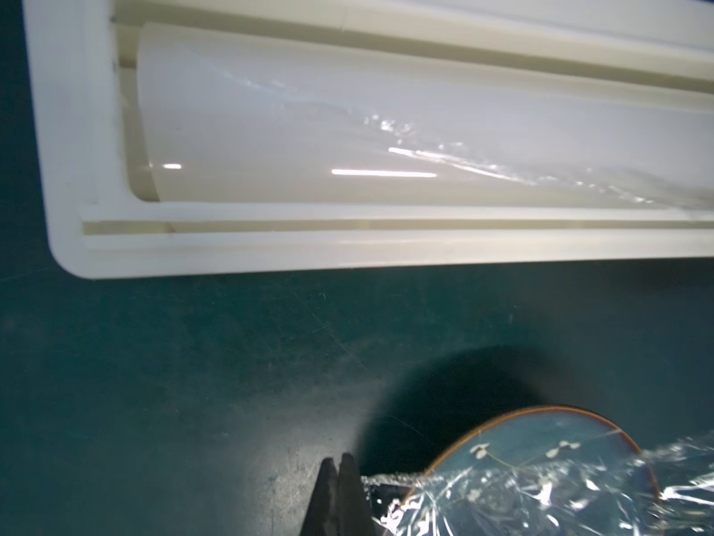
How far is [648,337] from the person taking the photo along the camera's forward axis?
23.0cm

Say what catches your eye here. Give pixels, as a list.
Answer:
- film (563, 487)
- plate (540, 435)
- cream dispenser box (331, 245)

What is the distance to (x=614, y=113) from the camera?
20.0cm

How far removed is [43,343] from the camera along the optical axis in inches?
5.23

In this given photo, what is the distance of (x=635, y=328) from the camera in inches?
8.90

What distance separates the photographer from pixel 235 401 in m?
0.157

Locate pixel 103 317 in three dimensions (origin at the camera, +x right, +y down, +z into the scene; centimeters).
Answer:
(-12.5, 2.3, 13.9)

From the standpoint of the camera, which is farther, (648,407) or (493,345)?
(648,407)

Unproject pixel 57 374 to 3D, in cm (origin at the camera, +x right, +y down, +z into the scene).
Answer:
(-14.6, 4.8, 13.5)

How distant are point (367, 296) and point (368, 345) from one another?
0.088ft

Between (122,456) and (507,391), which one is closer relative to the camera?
(122,456)

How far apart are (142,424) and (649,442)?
349 mm

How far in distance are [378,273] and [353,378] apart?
0.059 meters

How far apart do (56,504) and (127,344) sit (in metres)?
0.083

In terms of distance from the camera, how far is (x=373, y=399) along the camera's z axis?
0.177 meters

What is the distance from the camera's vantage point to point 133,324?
142 mm

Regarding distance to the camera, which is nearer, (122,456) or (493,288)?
(122,456)

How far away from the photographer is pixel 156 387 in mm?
146
